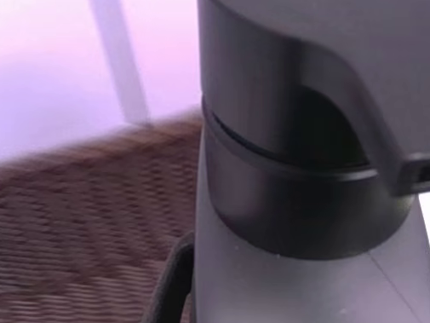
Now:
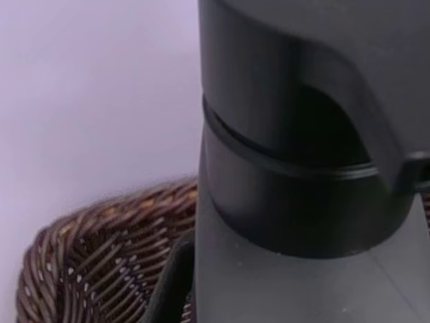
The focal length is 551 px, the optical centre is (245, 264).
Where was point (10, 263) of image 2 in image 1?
out of view
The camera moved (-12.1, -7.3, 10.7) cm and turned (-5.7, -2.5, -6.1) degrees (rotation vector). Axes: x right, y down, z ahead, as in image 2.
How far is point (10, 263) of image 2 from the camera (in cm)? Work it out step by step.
Same point in image 1: out of view, so can't triangulate
Estimated depth ≈ 27.6 cm
